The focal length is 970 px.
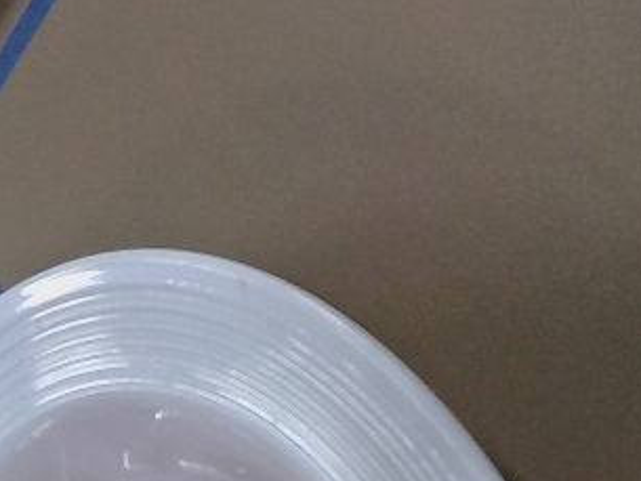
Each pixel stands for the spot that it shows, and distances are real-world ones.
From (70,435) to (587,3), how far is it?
0.463 feet

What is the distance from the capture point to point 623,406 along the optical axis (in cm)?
17.5

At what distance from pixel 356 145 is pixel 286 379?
61 millimetres

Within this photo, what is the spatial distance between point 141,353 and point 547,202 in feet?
0.286

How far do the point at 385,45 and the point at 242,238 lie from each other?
0.058m

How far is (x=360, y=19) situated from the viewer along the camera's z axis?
0.220 meters

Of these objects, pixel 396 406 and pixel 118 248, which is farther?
pixel 118 248

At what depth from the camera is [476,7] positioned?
0.663 feet

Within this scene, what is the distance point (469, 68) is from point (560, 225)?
0.130ft

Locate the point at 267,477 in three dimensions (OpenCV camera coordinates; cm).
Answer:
(-1.0, 4.6, 19.2)

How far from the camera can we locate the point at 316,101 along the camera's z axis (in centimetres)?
22.5

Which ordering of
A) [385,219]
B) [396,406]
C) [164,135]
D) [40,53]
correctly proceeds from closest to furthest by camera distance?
1. [396,406]
2. [385,219]
3. [164,135]
4. [40,53]

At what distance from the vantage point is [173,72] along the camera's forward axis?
10.04 inches

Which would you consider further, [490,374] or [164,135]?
[164,135]

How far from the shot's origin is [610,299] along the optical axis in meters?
0.179

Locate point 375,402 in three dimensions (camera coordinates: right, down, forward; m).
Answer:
(0.009, 0.028, 0.168)

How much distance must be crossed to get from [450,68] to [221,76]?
0.218ft

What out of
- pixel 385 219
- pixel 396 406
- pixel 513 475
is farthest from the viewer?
pixel 385 219

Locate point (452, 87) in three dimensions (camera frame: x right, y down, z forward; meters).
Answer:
(0.028, -0.033, 0.203)

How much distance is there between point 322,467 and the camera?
0.176 metres

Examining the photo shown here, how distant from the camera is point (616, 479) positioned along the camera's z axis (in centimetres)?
17.5

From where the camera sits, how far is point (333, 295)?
0.217m

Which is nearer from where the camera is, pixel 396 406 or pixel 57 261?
pixel 396 406
